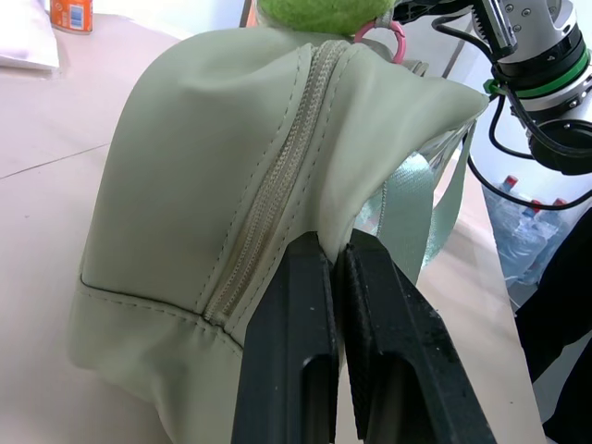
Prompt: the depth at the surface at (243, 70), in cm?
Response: about 10.7 centimeters

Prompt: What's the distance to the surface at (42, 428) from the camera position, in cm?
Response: about 13.4 centimeters

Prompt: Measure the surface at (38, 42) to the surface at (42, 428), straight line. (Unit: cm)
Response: about 39.9 centimeters

